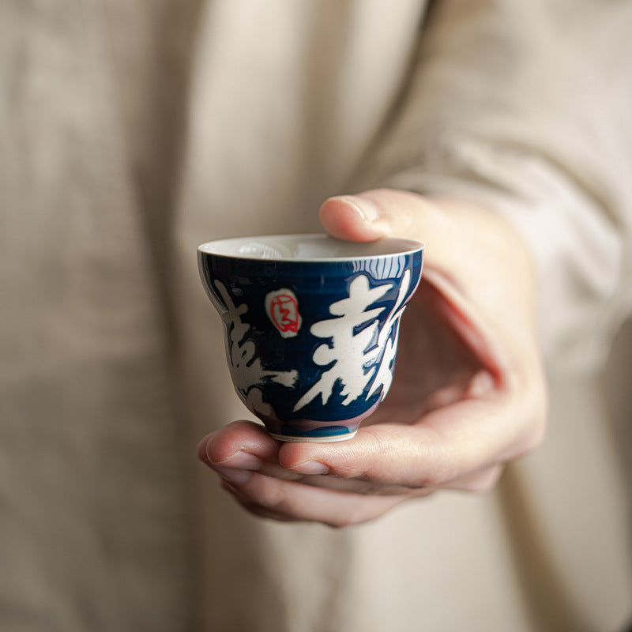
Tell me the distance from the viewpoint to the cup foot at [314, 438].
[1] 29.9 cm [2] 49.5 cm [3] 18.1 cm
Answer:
1
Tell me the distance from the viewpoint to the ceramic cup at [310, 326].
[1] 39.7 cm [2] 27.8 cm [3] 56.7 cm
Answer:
2
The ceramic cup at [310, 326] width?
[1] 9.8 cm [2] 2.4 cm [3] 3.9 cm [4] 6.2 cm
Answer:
4
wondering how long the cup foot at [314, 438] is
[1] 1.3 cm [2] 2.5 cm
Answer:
2
